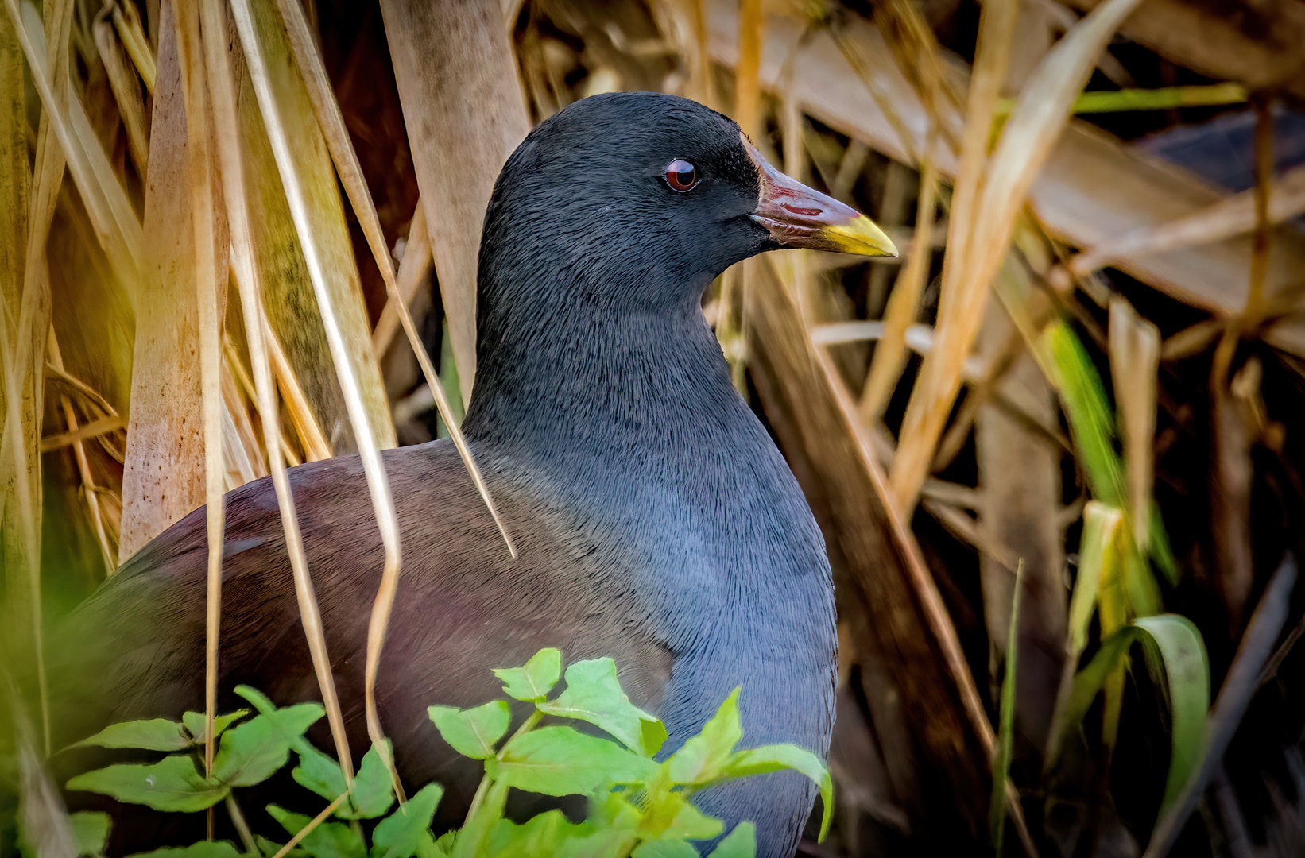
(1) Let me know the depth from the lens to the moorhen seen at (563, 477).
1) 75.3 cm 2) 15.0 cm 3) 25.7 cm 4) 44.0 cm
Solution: 3
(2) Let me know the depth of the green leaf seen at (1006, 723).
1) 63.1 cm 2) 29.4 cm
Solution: 2
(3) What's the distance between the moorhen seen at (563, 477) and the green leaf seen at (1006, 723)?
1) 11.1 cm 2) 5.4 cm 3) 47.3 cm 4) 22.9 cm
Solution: 1
